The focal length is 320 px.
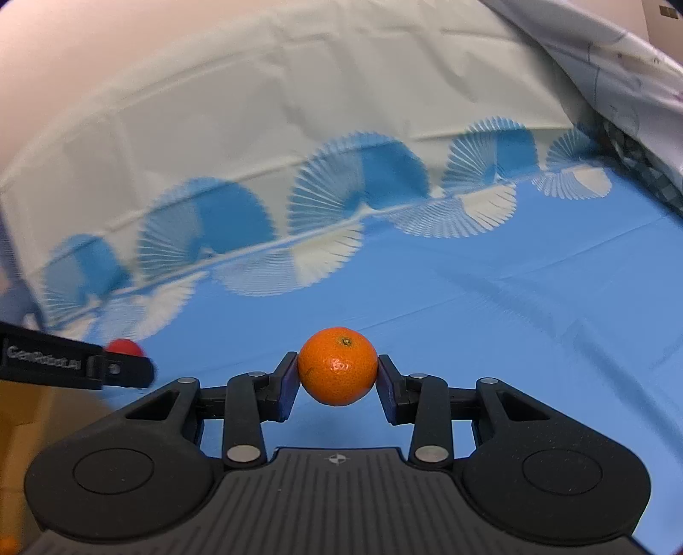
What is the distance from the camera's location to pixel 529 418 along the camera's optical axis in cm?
7.0

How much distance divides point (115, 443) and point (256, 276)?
18.18 inches

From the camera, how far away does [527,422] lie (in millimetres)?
61

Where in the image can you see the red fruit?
[124,348]

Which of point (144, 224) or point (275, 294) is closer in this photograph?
point (275, 294)

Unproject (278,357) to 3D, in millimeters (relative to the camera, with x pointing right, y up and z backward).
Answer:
(-70, -84, -363)

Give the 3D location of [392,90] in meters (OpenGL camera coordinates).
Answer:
(0.096, 0.347, -0.484)

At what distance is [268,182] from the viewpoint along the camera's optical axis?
20.53 inches

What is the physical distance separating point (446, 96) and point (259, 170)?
1.221 feet

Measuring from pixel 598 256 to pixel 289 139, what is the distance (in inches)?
20.62

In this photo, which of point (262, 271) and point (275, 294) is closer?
point (275, 294)

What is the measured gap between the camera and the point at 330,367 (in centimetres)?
12.3

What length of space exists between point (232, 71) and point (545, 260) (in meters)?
0.57

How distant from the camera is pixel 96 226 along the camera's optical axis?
1.572 feet

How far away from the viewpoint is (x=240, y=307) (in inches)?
17.74

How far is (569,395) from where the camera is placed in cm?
22.7

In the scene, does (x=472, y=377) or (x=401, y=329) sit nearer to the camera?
(x=472, y=377)

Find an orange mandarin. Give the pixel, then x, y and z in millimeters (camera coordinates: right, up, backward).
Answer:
(337, 365), at (0, -31, -123)

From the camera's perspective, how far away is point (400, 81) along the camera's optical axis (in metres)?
0.48
